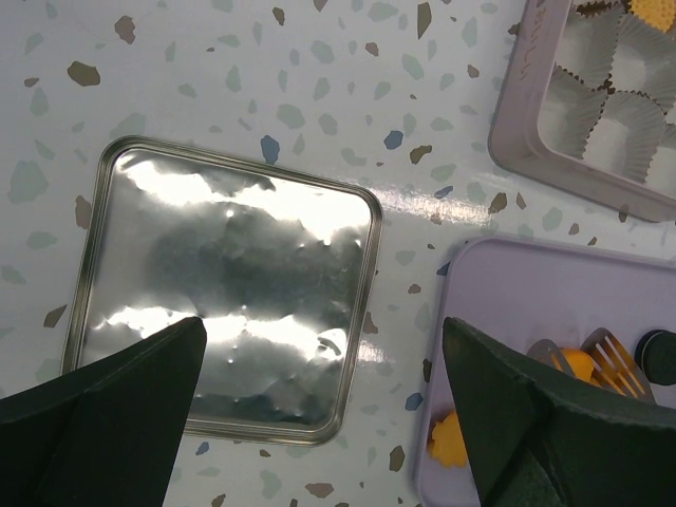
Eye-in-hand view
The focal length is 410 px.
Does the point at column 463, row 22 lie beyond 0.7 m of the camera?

no

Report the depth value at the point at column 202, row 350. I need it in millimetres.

147 mm

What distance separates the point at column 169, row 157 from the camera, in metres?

0.268 m

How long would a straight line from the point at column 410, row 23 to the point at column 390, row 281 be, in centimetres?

18.8 cm

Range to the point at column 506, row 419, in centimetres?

9.3 cm

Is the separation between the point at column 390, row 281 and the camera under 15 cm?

no

